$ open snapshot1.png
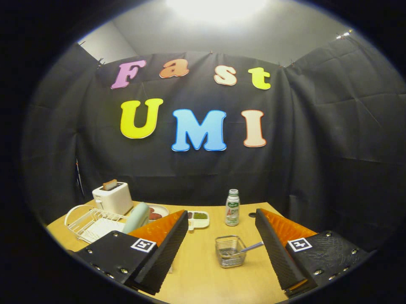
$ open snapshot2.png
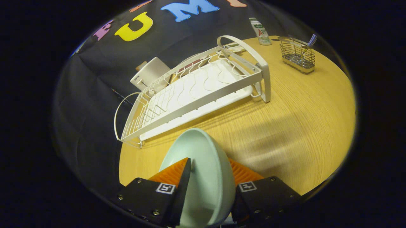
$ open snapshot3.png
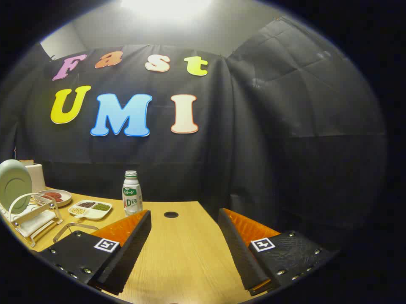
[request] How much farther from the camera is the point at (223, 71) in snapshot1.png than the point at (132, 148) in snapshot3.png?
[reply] 0.209 m
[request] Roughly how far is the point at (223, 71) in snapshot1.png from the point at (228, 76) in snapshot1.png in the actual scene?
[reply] 0.062 m
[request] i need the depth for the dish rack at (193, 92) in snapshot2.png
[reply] 0.317 m
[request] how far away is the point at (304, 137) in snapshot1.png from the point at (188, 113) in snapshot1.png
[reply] 0.815 m
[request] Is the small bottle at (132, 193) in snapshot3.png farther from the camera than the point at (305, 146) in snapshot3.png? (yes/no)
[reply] no
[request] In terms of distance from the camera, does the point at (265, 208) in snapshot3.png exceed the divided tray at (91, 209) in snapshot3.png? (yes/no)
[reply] yes
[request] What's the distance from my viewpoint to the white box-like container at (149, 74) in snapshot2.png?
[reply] 0.353 m
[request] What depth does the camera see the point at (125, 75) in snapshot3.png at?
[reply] 0.681 m
